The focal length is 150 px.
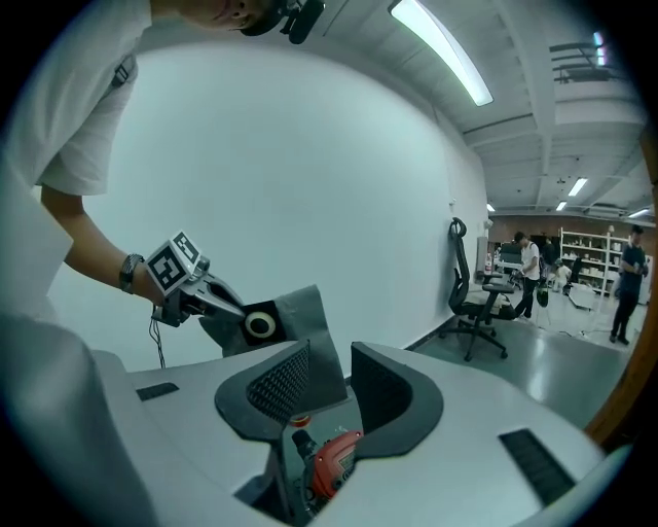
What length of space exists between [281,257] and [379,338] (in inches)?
32.03

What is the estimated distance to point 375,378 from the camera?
0.260 feet

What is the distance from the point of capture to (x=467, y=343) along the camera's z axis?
1.111m

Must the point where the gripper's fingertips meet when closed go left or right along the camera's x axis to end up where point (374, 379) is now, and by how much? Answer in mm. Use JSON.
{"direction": "right", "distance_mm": 33}

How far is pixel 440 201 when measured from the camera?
1115mm

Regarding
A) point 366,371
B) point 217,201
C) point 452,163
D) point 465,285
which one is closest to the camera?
point 366,371

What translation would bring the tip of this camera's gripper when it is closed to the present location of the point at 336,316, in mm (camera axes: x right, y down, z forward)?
(34, 217, 679)

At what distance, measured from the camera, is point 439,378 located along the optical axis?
54 millimetres

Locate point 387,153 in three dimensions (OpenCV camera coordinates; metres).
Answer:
(0.341, -0.681, 0.804)

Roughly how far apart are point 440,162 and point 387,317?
4.727ft

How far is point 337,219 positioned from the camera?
0.715m

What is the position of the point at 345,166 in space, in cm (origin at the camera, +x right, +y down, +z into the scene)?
(7.2, -49.2, 69.6)

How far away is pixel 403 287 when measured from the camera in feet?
3.255

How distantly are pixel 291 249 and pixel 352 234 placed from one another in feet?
1.017

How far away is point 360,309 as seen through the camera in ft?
2.783

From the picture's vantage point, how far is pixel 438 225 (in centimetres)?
112.7

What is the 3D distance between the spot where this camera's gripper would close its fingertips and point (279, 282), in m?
0.573

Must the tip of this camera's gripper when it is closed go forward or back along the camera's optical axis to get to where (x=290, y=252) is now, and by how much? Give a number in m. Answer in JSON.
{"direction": "forward", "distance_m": 0.534}

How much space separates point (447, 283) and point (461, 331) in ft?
1.635

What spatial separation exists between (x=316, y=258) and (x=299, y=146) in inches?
20.29

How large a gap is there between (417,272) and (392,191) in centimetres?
59.5

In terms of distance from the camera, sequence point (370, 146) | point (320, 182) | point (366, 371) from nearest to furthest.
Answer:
1. point (366, 371)
2. point (320, 182)
3. point (370, 146)

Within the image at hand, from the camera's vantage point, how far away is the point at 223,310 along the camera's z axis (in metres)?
0.231

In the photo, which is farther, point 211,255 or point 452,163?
point 452,163

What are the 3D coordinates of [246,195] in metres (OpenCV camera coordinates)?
(-0.329, -0.269, 0.525)

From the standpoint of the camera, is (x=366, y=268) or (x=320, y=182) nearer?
(x=320, y=182)

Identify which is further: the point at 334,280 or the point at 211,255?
the point at 334,280
